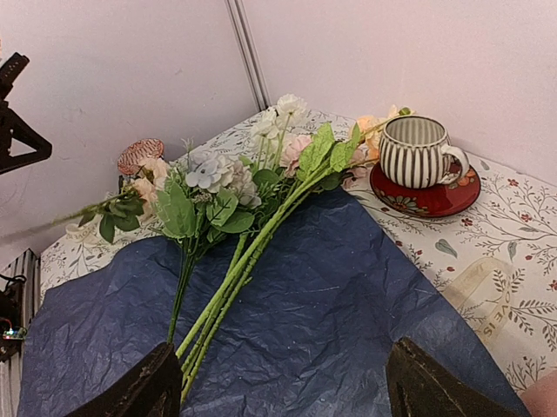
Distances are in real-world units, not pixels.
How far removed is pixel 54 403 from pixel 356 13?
2.417 ft

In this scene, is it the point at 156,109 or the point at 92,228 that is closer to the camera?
the point at 92,228

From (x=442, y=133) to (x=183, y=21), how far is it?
0.609 metres

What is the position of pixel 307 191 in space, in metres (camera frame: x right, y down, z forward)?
(0.036, -0.019, 0.376)

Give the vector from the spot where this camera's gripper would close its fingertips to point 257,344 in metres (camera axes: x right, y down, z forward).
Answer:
(-0.024, 0.084, 0.178)

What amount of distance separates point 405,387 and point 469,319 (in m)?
0.210

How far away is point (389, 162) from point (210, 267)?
10.44 inches

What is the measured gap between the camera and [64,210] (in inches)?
22.75

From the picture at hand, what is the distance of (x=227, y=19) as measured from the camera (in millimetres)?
645

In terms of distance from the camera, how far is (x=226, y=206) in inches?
13.41

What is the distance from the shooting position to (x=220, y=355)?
0.880 ft

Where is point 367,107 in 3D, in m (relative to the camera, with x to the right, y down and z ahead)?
(0.174, -0.197, 0.548)

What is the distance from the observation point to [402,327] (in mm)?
227

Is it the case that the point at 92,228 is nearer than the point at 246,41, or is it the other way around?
the point at 92,228

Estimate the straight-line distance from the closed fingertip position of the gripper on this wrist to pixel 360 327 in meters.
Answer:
0.180

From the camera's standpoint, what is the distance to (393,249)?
0.953 feet

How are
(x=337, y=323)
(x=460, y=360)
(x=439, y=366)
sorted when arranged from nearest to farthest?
(x=439, y=366), (x=460, y=360), (x=337, y=323)

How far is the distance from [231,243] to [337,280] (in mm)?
155

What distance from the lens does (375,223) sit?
0.333m

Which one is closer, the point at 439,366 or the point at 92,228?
the point at 439,366

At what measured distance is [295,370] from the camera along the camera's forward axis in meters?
0.241

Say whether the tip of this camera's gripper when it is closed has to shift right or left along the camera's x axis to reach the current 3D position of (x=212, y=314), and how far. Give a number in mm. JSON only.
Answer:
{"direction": "left", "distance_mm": 71}

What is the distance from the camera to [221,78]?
0.710 meters

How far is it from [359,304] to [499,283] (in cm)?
15.5

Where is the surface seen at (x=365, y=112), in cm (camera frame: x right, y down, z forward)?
(17.2, -19.0, 56.0)

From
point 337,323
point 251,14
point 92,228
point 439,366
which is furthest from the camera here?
point 251,14

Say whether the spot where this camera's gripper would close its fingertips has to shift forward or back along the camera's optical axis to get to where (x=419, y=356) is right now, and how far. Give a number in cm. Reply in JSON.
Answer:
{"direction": "back", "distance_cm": 1.8}
